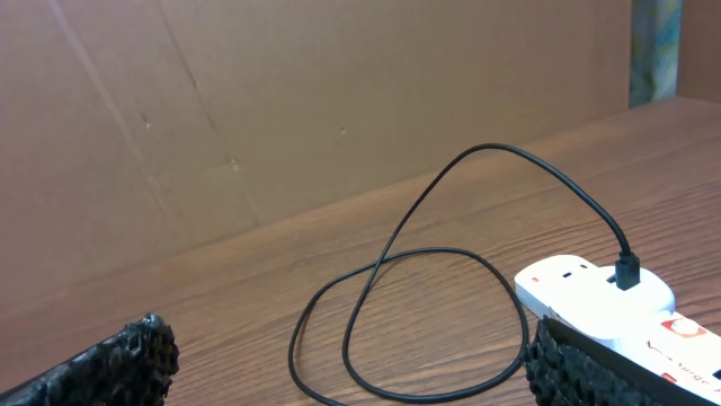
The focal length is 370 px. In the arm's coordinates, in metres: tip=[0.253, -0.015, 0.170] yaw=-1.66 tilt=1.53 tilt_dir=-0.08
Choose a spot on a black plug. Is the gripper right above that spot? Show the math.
Black plug: pixel (629, 263)
Where the gripper would land: below the picture
Offset right in the picture ≈ 0.152 m
Offset up in the picture ≈ 0.131 m
Picture right, in the arm's axes = (cos(yaw), sin(yaw)) = (cos(-1.66), sin(-1.66)) = (-0.089, -0.996)
Picture up, in the arm's axes = (-sin(yaw), cos(yaw)) = (0.996, -0.089)
Move = offset right · picture right + offset up · picture up = 0.152 · (-0.089, -0.996) + 0.131 · (0.996, -0.089) = (0.117, -0.163) m
Target = tip + move = (0.253, -0.015) + (0.117, -0.163) = (0.370, -0.178) m
Length of the move = √(0.117² + (-0.163)²) = 0.201 m
Lined up (within 0.02 m)? 0.201 ≥ 0.02, so no
